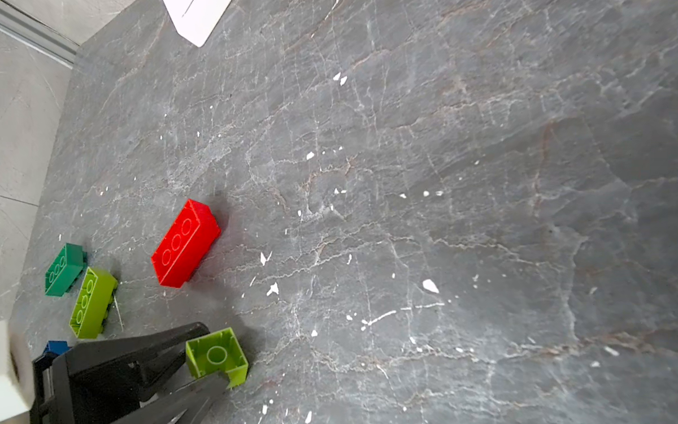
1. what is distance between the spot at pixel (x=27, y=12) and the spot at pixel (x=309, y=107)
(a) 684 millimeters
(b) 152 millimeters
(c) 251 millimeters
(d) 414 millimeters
a
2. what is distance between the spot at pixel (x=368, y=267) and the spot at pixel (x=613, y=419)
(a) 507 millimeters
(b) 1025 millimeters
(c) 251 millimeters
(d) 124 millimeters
d
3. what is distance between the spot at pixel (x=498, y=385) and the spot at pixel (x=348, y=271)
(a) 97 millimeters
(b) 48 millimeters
a
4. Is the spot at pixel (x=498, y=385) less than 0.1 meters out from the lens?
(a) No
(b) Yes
a
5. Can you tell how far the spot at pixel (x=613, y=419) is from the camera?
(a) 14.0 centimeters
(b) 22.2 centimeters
a
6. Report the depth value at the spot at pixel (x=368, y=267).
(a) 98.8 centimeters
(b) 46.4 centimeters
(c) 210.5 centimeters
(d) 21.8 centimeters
d
